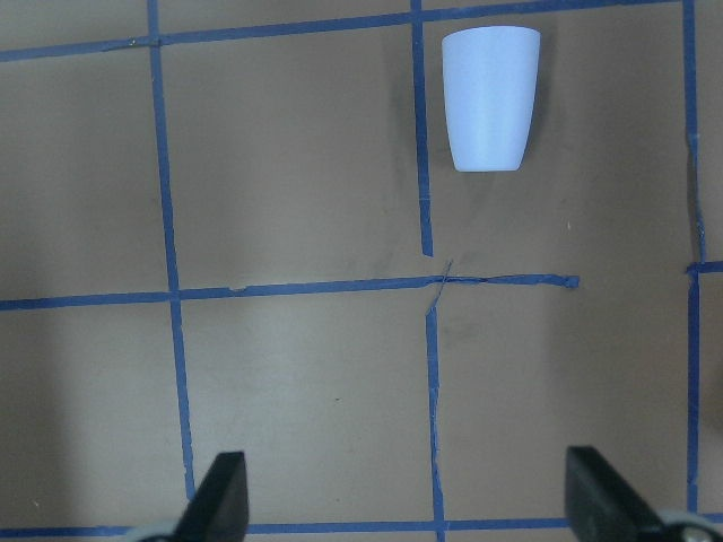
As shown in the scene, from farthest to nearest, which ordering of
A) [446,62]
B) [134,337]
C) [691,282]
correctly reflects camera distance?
[134,337], [691,282], [446,62]

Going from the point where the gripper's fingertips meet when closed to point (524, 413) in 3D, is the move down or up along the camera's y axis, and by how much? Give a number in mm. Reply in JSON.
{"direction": "down", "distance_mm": 73}

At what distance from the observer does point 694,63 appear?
457mm

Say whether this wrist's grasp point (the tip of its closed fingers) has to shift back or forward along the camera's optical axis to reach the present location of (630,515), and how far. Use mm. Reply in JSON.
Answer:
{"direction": "back", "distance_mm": 50}

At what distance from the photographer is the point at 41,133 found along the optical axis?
1.636ft

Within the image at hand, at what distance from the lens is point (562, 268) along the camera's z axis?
47.6cm

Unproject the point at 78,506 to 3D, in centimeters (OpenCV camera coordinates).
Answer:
(-28.5, 23.4, 52.3)

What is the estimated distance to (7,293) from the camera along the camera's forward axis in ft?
1.681

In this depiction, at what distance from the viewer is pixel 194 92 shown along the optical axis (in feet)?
1.596

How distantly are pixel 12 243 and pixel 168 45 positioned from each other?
0.244 meters

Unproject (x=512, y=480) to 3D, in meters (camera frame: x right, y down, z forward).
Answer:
(0.140, 0.195, 0.493)

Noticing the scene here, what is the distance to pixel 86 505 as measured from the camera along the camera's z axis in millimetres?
522

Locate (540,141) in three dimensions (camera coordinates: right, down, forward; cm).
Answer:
(15.9, -11.8, 47.1)

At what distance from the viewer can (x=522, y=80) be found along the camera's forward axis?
0.407 metres

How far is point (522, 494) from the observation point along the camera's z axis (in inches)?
19.40

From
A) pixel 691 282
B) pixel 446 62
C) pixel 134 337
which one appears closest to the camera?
pixel 446 62

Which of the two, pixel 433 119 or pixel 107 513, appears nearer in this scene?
pixel 433 119

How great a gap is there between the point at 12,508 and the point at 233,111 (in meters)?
0.456

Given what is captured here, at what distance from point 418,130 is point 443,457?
0.306 m

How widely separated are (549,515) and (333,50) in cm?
47.6

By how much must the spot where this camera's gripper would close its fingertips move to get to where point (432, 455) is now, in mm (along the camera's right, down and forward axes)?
(53, 115, 337)

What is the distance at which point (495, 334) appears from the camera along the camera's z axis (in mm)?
484

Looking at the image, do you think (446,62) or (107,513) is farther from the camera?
(107,513)

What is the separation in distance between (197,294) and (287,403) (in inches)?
5.33

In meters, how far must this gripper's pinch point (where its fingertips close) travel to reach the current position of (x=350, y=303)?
0.333

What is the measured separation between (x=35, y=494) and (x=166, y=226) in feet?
0.998
